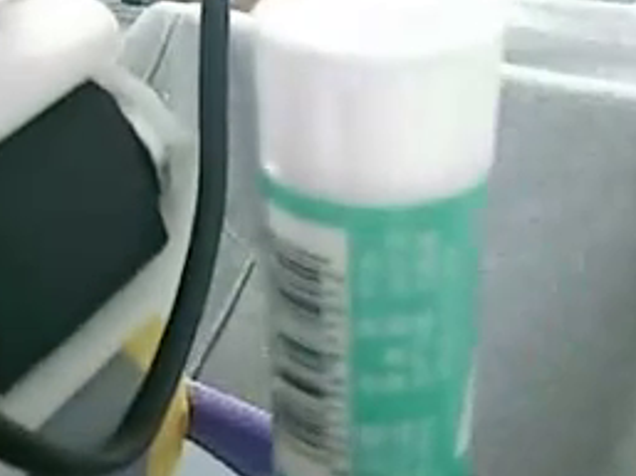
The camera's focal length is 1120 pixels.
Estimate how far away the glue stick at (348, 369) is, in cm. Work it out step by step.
True span ≈ 2.0 cm
Opposite edges: (273, 369), (471, 369)
Apparent span = 471 - 273 = 198 px
Distance from the camera = focal length · true span / apparent span = 1120 · 2.0 / 198 = 11.3 cm
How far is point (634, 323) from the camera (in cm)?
60.7
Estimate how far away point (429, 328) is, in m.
0.110
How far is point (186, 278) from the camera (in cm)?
14.0
